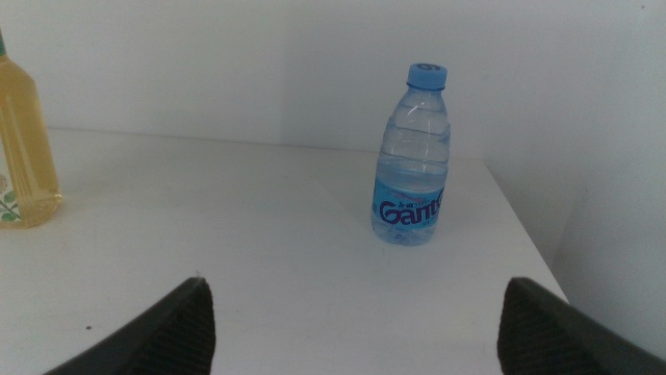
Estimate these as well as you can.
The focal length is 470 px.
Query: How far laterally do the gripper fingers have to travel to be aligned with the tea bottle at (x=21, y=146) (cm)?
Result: 26.7 left
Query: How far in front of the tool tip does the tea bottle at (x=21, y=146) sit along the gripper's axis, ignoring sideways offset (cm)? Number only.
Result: 27.7
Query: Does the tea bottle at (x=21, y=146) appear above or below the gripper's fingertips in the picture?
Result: above
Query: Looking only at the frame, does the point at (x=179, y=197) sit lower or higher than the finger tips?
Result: higher
